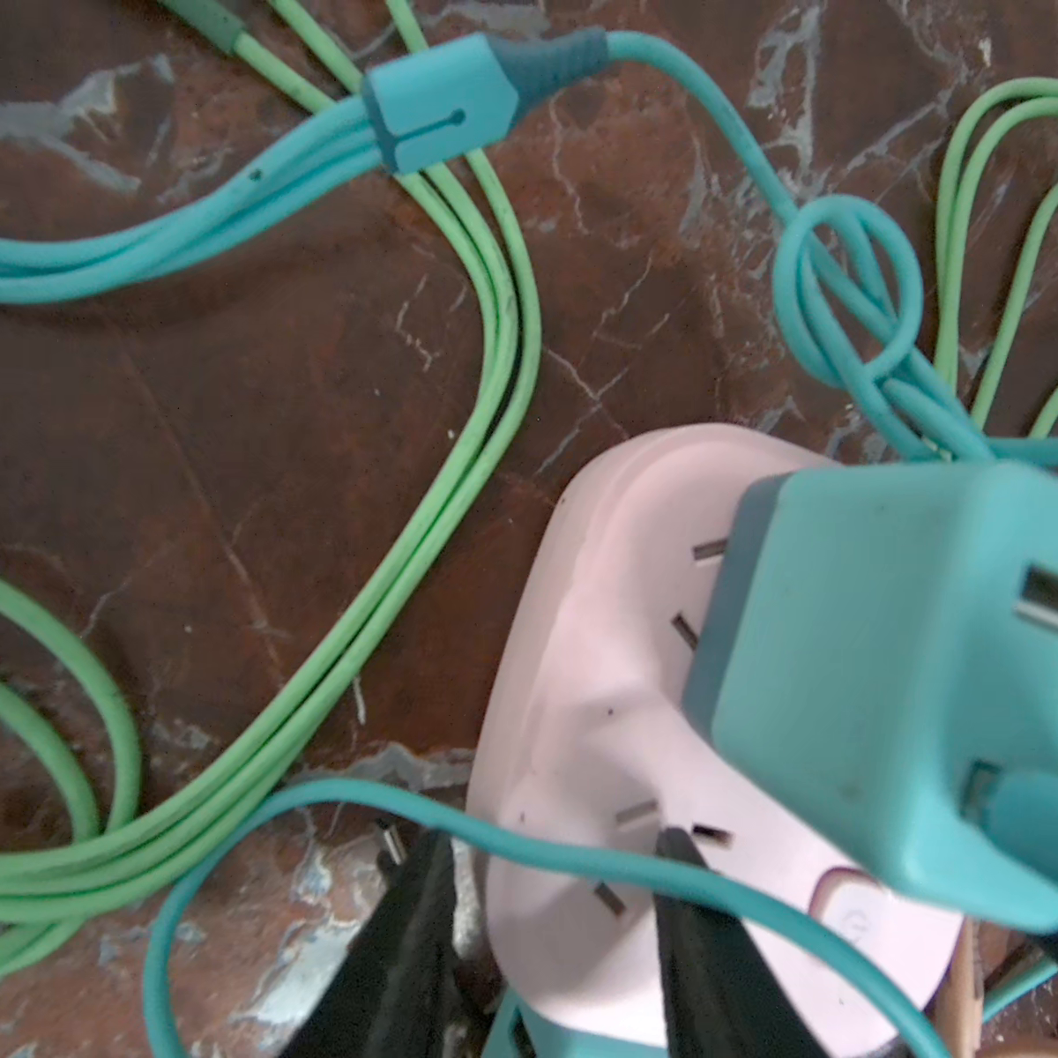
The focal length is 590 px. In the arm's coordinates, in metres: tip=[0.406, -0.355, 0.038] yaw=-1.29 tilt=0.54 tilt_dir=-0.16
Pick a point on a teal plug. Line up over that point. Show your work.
Teal plug: pixel (938, 611)
Where the gripper would land: (550, 869)
Error right in the picture ≈ 0.025 m
Error up in the picture ≈ 0.043 m
Picture right, in the arm's axes = (cos(yaw), sin(yaw)) = (cos(-1.29), sin(-1.29)) = (0.277, -0.961)
Picture up, in the arm's axes = (-sin(yaw), cos(yaw)) = (0.961, 0.277)
Move = error right · picture right + error up · picture up = 0.025 · (0.277, -0.961) + 0.043 · (0.961, 0.277) = (0.048, -0.012) m
Goal = tip + move = (0.406, -0.355) + (0.048, -0.012) = (0.454, -0.367) m
Distance to move = √(0.048² + (-0.012)²) = 0.049 m
Lined up before the move (within 0.02 m)? 0.049 ≥ 0.02, so no
